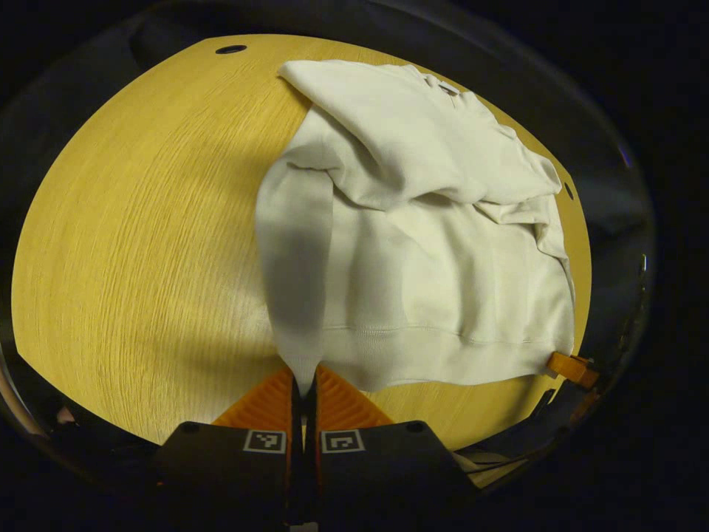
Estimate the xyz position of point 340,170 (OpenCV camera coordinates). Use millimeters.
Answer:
(-7, -75, 151)

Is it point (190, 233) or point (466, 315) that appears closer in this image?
point (190, 233)

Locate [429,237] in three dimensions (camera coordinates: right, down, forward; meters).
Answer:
(0.062, -0.026, 0.185)

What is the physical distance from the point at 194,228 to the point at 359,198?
11.4 cm

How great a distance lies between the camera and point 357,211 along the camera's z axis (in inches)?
6.33

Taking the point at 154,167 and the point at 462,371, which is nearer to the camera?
the point at 154,167

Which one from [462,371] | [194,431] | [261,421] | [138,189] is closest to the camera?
[194,431]

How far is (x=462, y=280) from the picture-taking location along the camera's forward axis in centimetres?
18.9

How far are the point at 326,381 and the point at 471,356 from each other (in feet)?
0.469

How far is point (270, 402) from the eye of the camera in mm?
85

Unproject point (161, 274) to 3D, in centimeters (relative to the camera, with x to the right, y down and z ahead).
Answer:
(-12.6, 0.6, 11.8)

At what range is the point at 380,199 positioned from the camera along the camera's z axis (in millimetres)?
157

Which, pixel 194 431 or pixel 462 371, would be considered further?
pixel 462 371

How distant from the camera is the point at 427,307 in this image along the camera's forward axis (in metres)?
0.174

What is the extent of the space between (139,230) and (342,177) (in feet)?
0.491

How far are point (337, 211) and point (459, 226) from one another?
0.357 ft

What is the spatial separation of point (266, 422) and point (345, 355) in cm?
8.4

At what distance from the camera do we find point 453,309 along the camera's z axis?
18.4 centimetres

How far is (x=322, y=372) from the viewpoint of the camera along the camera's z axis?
12.3cm

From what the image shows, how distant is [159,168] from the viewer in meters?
0.115

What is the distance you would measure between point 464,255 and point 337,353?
0.448ft

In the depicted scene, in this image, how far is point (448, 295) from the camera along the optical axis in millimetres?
184

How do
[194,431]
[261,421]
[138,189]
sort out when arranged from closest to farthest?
[194,431] → [261,421] → [138,189]
